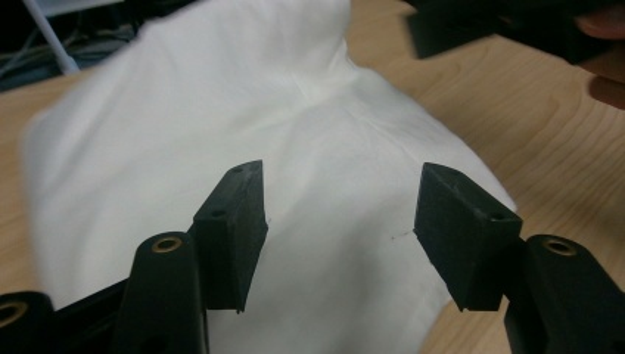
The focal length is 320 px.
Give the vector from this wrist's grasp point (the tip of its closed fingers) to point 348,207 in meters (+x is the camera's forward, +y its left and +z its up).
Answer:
(0.100, -0.014, -0.012)

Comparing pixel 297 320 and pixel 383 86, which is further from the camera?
pixel 383 86

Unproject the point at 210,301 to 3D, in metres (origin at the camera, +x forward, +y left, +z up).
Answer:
(0.079, 0.025, -0.031)

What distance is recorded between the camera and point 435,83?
33.0cm

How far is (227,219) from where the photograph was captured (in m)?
0.074

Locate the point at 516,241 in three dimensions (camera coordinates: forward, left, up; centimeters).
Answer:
(7.3, -4.7, -1.5)

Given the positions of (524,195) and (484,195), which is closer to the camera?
(484,195)

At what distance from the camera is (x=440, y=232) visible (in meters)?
0.094

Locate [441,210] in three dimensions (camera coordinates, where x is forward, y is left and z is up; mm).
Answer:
(92, -37, -9)

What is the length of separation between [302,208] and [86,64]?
5.969 feet

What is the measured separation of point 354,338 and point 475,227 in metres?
0.110

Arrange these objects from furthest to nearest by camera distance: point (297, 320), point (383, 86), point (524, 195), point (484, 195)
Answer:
1. point (383, 86)
2. point (524, 195)
3. point (297, 320)
4. point (484, 195)

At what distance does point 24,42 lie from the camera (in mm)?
1523

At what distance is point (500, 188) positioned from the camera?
0.741 feet

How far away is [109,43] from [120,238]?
1.934 m

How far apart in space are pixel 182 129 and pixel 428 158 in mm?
200

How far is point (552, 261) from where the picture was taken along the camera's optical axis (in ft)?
0.213

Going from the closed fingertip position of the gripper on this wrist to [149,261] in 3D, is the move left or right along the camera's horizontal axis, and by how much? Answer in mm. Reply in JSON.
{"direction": "left", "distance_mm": 43}

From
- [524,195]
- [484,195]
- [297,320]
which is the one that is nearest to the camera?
[484,195]

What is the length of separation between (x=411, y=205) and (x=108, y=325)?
0.187 meters

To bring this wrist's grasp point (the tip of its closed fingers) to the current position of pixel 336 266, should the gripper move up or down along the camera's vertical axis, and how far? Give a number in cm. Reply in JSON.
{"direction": "down", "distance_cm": 4.4}

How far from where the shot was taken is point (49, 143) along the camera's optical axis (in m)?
0.257

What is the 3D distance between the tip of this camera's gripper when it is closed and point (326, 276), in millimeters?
83

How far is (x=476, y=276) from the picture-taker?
0.077 meters

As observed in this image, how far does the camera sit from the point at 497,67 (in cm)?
35.3

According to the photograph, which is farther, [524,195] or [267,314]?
[524,195]

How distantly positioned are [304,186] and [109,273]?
0.128 m
